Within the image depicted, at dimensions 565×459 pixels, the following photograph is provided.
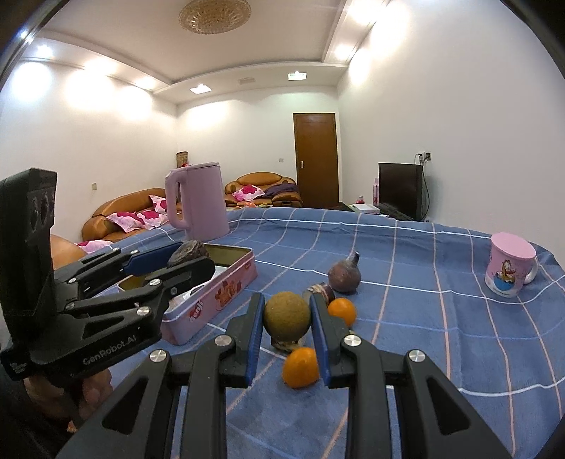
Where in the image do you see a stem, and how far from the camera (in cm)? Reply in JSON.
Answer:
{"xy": [344, 277], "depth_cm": 29.1}

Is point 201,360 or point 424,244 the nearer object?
point 201,360

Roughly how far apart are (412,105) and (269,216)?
5.834 feet

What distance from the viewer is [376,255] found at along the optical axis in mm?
414

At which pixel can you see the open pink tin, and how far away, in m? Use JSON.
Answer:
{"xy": [226, 288], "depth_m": 0.295}

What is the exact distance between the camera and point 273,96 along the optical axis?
3830 mm

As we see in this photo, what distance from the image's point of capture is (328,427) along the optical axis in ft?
0.398

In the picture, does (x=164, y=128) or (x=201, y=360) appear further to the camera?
(x=164, y=128)

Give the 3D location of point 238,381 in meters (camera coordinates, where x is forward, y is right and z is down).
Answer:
(0.064, -0.016, 0.049)

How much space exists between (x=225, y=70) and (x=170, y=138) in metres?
1.893

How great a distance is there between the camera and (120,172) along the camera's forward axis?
246.6 centimetres

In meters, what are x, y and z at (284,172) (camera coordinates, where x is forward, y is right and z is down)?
(4.365, -0.012, -1.481)

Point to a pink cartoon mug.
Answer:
[510, 270]

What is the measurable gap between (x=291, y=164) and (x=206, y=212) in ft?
13.401

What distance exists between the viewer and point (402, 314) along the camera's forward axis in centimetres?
24.0

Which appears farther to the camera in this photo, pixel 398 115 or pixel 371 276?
pixel 398 115

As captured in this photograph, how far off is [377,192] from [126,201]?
324.0cm

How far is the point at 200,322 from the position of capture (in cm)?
24.5

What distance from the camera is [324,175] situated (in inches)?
173.54

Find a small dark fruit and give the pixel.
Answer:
(323, 291)

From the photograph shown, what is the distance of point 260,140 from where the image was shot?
414.2cm
